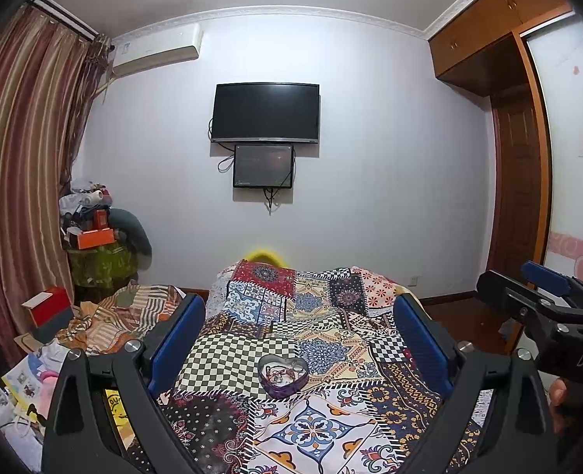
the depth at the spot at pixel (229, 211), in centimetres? roughly 163.4 cm
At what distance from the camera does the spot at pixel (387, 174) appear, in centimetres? roughly 162.1 cm
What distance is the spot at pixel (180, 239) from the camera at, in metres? roughly 1.655 m
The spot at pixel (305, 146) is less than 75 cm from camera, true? nope
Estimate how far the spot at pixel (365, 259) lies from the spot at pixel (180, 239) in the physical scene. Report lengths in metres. roughly 1.400 m
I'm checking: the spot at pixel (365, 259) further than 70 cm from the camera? yep
